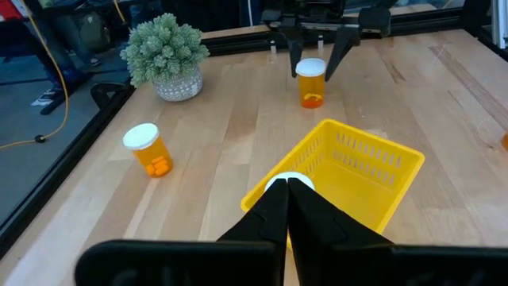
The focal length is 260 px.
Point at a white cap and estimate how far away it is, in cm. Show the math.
Location: (140, 137)
Endpoints: (125, 145), (157, 128)
Apparent span = √((157 - 125)² + (145 - 128)²) = 36 px
Actual span ≈ 4.3 cm
Distance = focal length × actual span / apparent span = 260 × 4.3 / 36 = 31.1 cm
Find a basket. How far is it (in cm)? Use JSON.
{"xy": [360, 168], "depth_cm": 29.8}
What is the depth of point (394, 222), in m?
0.258
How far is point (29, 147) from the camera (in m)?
1.924
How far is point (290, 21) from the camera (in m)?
0.386
